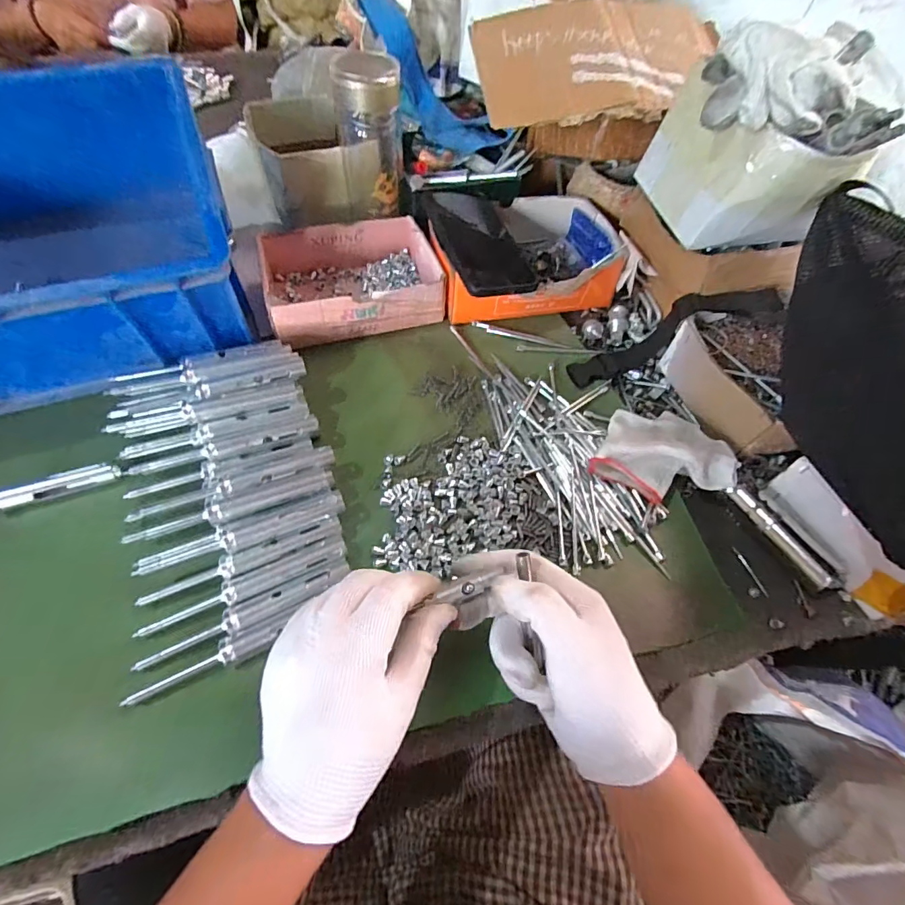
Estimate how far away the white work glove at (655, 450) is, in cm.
39.1
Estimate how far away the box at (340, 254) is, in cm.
49.6
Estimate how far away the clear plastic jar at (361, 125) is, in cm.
48.9
